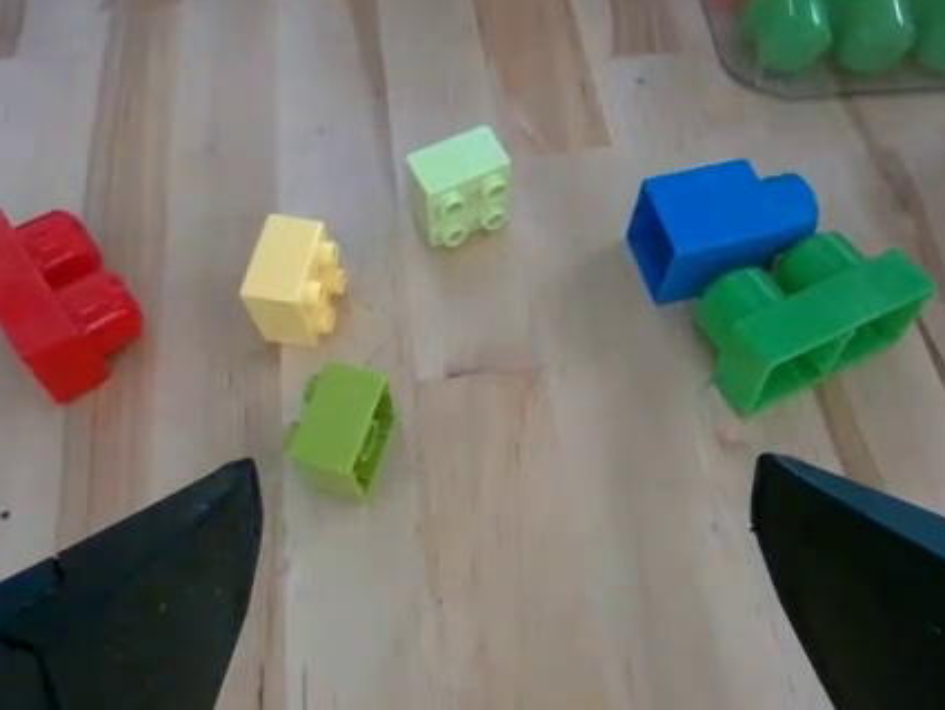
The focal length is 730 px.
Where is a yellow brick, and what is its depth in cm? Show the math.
Location: (294, 279)
Edge pixels: (276, 340), (313, 221)
Apparent span = √((313 - 276)² + (340 - 221)²) = 125 px
True span ≈ 4.2 cm
Depth = focal length · true span / apparent span = 730 · 4.2 / 125 = 24.5 cm
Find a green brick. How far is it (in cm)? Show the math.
Location: (463, 192)
Edge pixels: (414, 208), (511, 169)
Apparent span = √((511 - 414)² + (208 - 169)²) = 105 px
True span ≈ 3.6 cm
Depth = focal length · true span / apparent span = 730 · 3.6 / 105 = 25.0 cm
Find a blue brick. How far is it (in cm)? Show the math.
Location: (719, 217)
Edge pixels: (635, 254), (801, 179)
Apparent span = √((801 - 635)² + (254 - 179)²) = 182 px
True span ≈ 6.0 cm
Depth = focal length · true span / apparent span = 730 · 6.0 / 182 = 24.1 cm
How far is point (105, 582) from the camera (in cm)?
6.8
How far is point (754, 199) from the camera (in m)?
0.239
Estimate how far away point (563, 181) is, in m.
0.282
